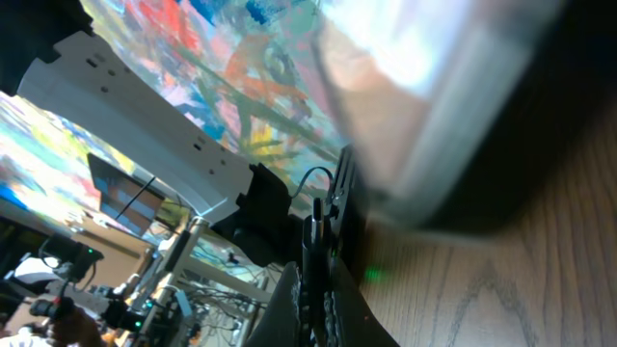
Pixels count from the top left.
Input: Where along the depth axis is the point at [579, 25], counting from the camera?
1. 28 centimeters
2. 13 centimeters
Output: 1. 28 centimeters
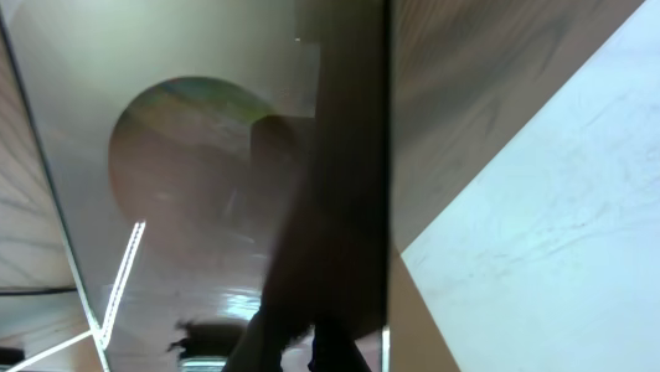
Input: Where along the depth axis is the point at [495, 211], counting from the camera?
1. 21 centimeters
2. 37 centimeters
3. 67 centimeters
Output: 3. 67 centimeters
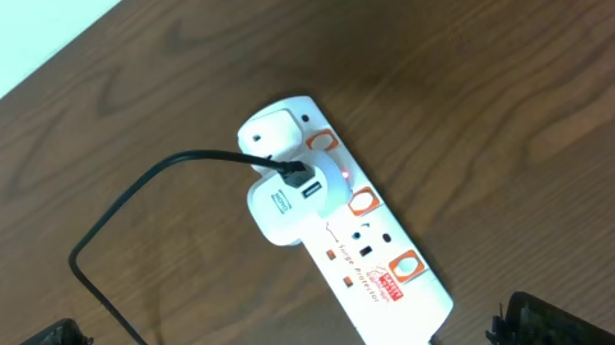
Input: Where along the depth axis is the point at [384, 165], counting from the camera?
1. 9 centimeters
2. 64 centimeters
3. 33 centimeters
4. 17 centimeters
Output: 3. 33 centimeters
